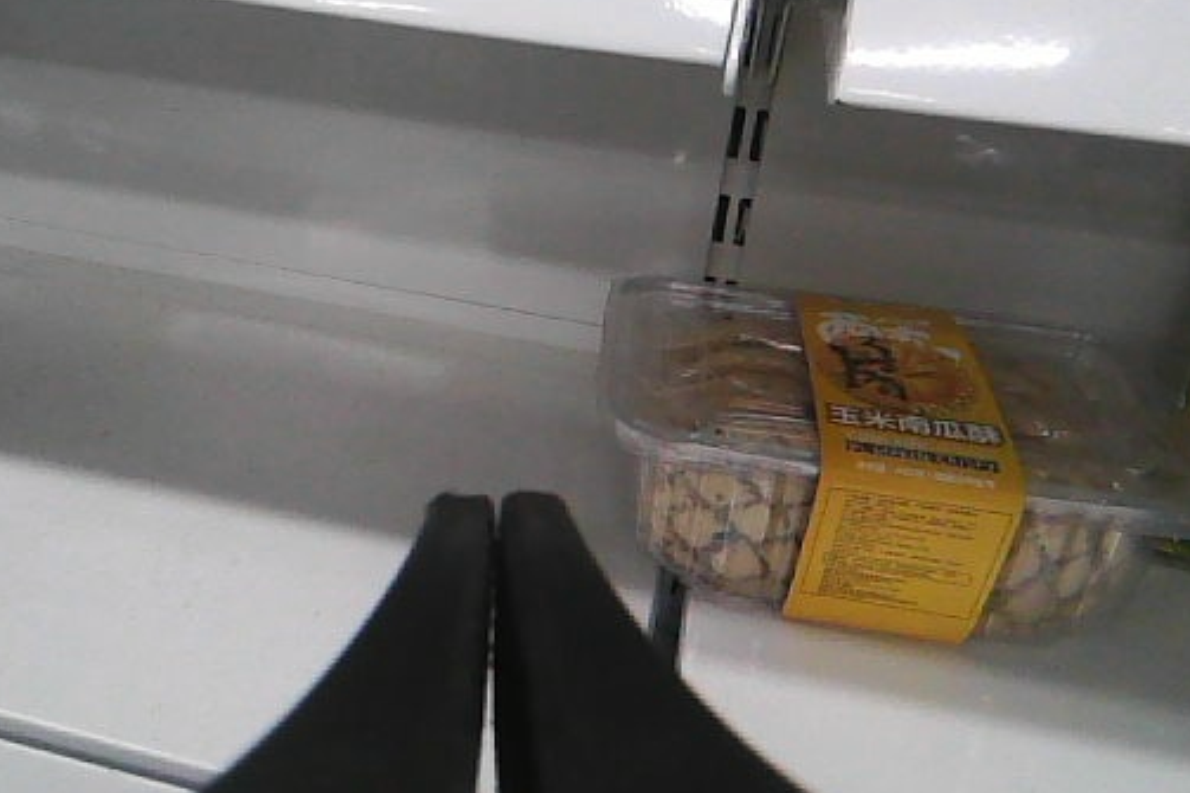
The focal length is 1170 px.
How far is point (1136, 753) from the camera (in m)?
0.439
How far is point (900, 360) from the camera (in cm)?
50.4
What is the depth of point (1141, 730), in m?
0.449
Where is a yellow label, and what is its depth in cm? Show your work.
Pixel: (919, 488)
Opposite edges: (821, 465), (1020, 475)
Size in pixels = sqrt((1020 - 821)^2 + (475 - 465)^2) = 199 px
Physical size: about 7.3 cm
Distance = focal length * physical size / size in pixels = 1170 * 7.3 / 199 = 42.9 cm
